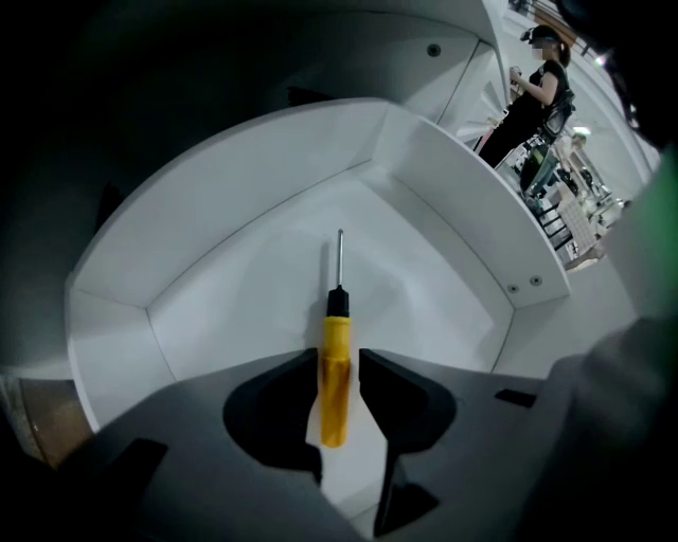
Along the camera's viewing axis, the open white drawer at pixel <445, 180> is 0.137 m out.
Pixel <302, 175> sits 0.128 m from the camera.
Pixel <295, 305> is at a depth of 0.112 m.
Of pixel <234, 191> and pixel <426, 305>, the one farther from the camera is pixel <426, 305>.
The depth of pixel <352, 293> is 0.121 m.
Measured from the camera, pixel <213, 293> is 0.104 m away.
